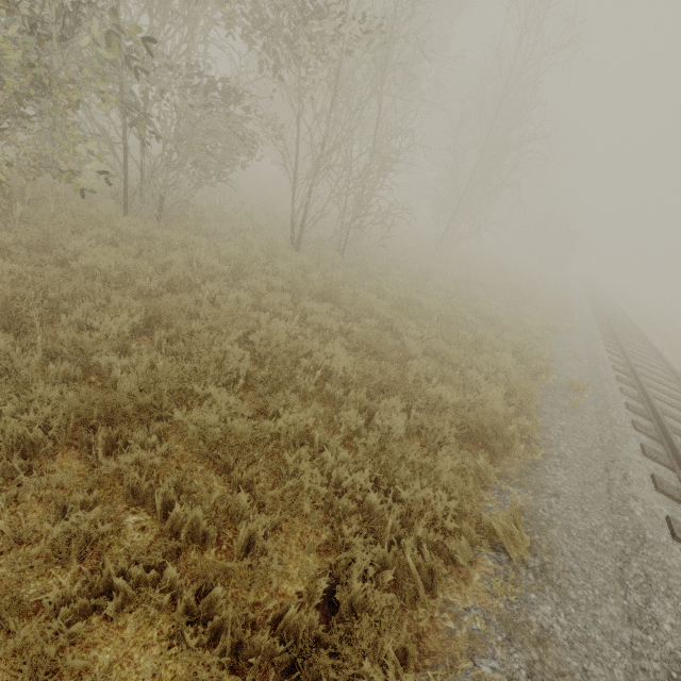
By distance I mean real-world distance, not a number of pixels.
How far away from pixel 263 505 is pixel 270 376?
2.01 metres

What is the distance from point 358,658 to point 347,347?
4787mm

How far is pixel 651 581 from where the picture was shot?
3.36m

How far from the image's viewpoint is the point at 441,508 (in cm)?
343

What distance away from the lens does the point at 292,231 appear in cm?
1127

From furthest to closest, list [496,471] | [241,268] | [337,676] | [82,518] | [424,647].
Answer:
[241,268], [496,471], [424,647], [82,518], [337,676]

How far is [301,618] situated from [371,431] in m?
2.44

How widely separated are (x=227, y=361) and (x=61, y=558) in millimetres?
2372

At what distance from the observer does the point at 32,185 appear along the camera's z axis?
7.47m

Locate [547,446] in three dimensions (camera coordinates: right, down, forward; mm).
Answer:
(3205, 1640, 5273)

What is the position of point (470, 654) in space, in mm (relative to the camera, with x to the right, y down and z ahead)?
(973, 2346, 2541)

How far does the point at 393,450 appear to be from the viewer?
154 inches

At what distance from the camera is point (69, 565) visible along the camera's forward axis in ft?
8.30

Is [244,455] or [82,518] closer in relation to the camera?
[82,518]

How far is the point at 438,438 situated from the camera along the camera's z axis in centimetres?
499

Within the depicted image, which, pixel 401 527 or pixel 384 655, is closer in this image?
pixel 384 655

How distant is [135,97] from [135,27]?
414 centimetres

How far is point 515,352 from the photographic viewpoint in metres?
9.12

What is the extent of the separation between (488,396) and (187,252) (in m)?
7.05

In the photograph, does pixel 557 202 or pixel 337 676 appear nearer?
pixel 337 676

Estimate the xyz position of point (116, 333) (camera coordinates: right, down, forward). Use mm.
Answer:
(-2816, -87, 4281)

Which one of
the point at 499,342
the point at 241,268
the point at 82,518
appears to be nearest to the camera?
the point at 82,518

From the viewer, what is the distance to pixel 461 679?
2.39 meters
